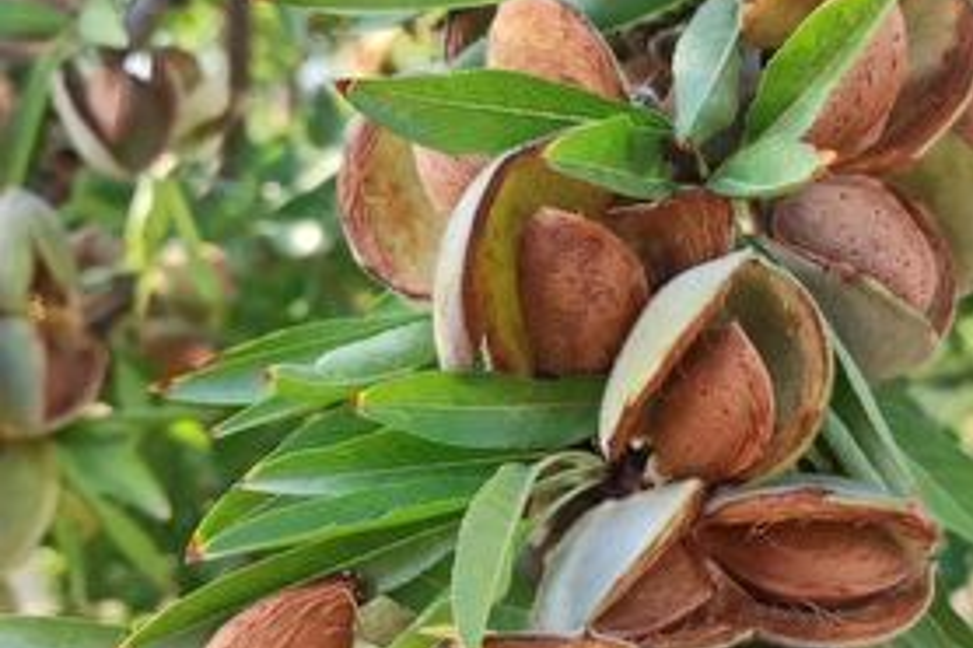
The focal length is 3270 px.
the almond in split hull near (813, 562) long side (cm):
2.9
